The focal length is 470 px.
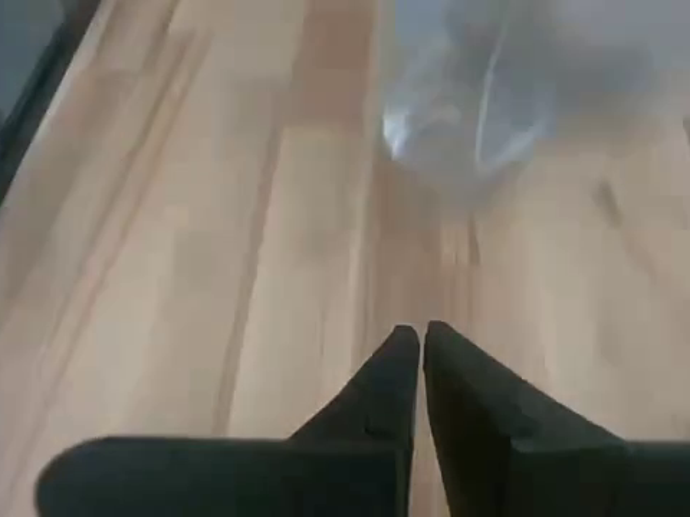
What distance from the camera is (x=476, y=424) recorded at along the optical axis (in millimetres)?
66

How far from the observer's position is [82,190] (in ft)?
0.823

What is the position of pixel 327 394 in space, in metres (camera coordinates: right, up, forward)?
(-0.007, -0.057, 0.193)

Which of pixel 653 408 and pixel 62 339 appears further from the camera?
pixel 62 339

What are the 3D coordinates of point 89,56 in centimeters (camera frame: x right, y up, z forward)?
(-15.8, 12.5, 29.8)

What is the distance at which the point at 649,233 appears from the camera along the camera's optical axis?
21.4 cm

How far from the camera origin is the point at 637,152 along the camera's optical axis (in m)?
0.236

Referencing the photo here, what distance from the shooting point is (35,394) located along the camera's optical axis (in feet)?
0.666

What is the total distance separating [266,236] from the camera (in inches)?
9.06

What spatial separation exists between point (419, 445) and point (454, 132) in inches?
6.37

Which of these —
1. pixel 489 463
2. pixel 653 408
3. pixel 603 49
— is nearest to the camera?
pixel 489 463

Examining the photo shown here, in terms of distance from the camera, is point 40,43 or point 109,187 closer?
point 109,187

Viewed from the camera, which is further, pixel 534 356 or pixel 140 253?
pixel 140 253

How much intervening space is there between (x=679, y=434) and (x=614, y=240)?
0.088 m

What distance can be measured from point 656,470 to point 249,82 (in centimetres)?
28.4

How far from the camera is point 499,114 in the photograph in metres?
0.254

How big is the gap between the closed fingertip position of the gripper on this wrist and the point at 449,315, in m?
0.101

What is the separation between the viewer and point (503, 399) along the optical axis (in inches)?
2.60

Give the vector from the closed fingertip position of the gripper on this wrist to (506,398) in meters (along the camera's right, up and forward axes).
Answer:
(0.006, -0.001, -0.042)

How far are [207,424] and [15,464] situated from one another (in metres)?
0.076

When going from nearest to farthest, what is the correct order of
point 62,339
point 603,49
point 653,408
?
point 653,408 < point 62,339 < point 603,49

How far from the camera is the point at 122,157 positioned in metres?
0.259

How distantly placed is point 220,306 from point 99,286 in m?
0.060

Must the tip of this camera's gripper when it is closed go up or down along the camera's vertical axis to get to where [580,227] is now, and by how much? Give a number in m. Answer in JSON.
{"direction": "up", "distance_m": 0.034}

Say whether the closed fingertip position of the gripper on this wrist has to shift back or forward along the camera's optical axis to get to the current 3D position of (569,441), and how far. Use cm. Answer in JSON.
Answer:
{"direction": "back", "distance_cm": 5.4}

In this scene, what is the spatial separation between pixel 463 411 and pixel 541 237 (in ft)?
0.551

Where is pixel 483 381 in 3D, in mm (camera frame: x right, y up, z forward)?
(22, -20, 72)
